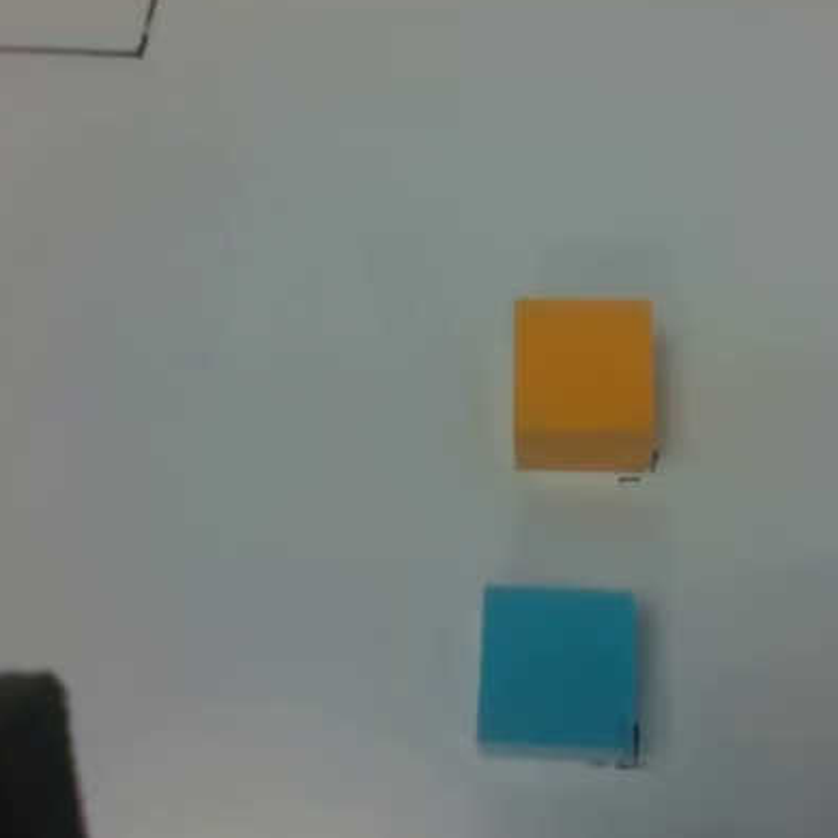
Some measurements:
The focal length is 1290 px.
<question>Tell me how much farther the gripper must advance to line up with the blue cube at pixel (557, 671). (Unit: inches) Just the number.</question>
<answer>7.3</answer>
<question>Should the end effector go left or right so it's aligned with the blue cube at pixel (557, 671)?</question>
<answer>right</answer>
